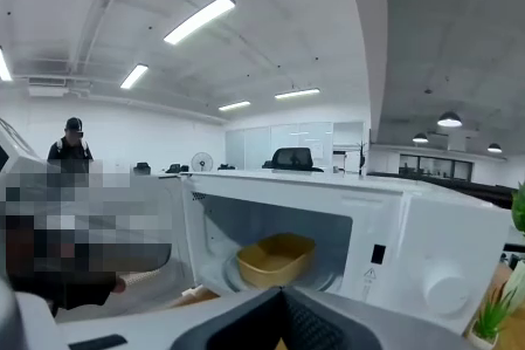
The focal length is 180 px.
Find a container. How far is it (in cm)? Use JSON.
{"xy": [274, 258], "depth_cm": 41.1}
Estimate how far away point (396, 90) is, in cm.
358.3
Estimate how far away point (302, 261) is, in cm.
33.7
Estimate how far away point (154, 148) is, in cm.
442.7
